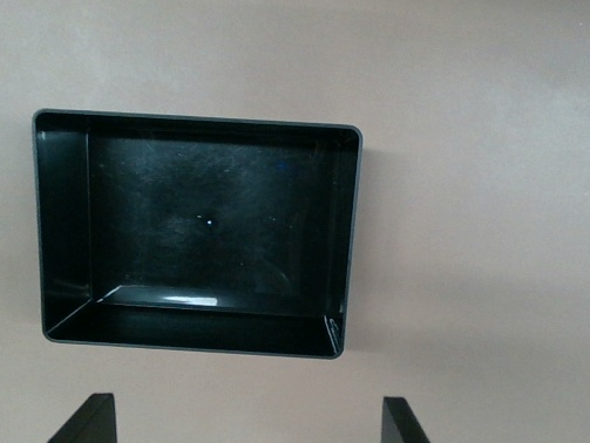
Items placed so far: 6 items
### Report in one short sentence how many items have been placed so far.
So far, 6 items have been placed.

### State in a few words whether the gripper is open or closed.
The gripper is open

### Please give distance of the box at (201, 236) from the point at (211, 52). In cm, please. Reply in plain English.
The estimated distance from the point at (211, 52) to the box at (201, 236) is 21.4 cm.

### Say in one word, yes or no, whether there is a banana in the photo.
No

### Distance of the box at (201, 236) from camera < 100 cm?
yes

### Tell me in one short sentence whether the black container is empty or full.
The black container is empty.

